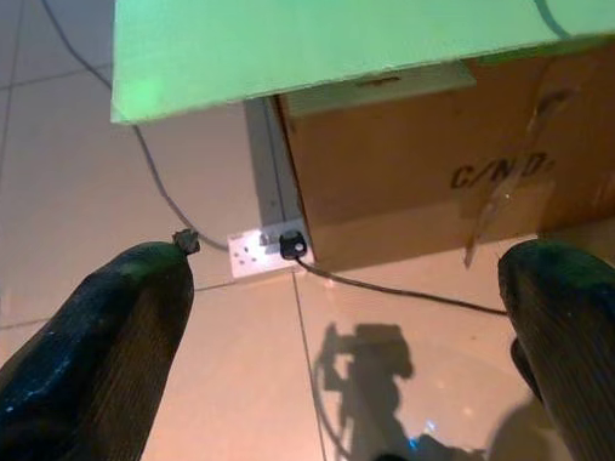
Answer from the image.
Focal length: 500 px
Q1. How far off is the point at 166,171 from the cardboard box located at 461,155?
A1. 55.5 centimetres

